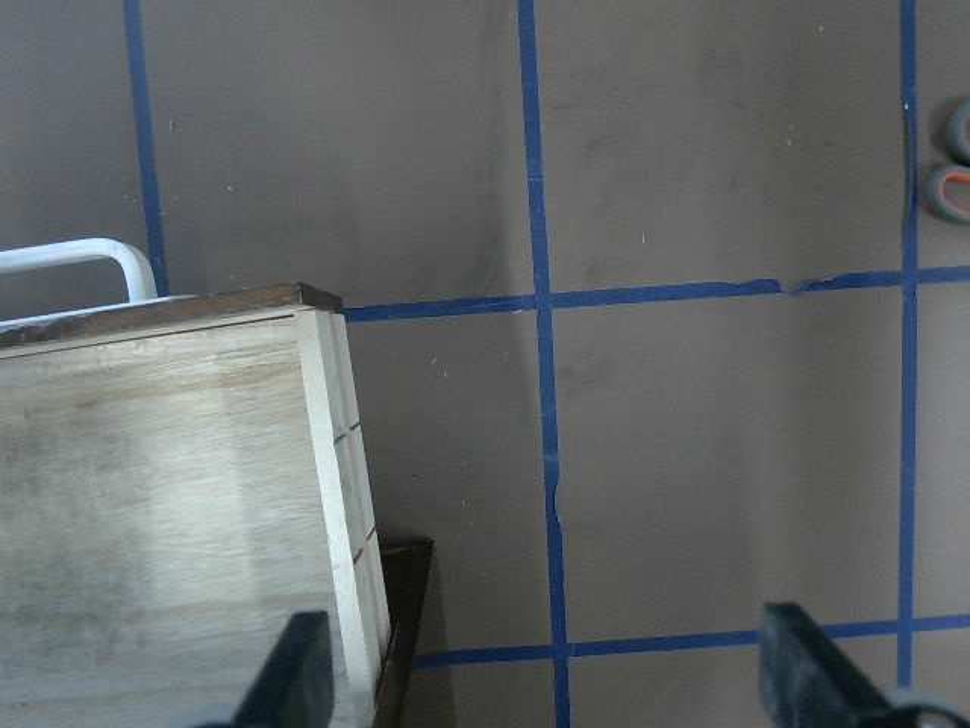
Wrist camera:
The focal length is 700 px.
Q: How far ahead of the fingertips, along the gripper's axis, is the scissors at (x=948, y=213)?
A: Approximately 294 mm.
Q: Do we move right or left to line up with the scissors at (x=948, y=213)?
A: Right.
